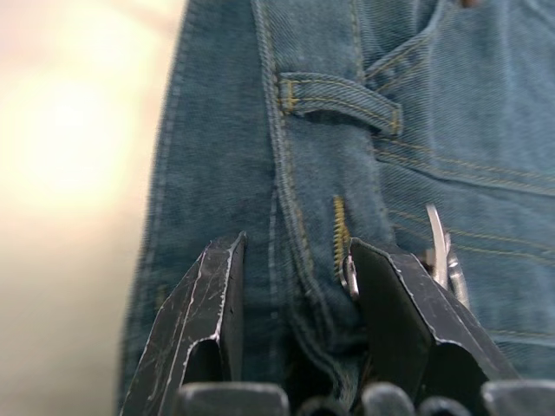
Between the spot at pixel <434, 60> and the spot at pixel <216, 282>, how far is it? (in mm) 124 millimetres
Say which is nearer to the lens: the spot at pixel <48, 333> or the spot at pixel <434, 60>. the spot at pixel <48, 333>
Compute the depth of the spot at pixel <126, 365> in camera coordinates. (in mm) 89 millimetres
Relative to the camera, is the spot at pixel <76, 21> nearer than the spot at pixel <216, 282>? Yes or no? no
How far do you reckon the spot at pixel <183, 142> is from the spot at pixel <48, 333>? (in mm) 61 millimetres
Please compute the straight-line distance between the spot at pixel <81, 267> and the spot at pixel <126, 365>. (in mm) 29 millimetres
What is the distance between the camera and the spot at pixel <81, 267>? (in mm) 91 millimetres
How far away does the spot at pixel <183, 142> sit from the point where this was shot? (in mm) 102 millimetres
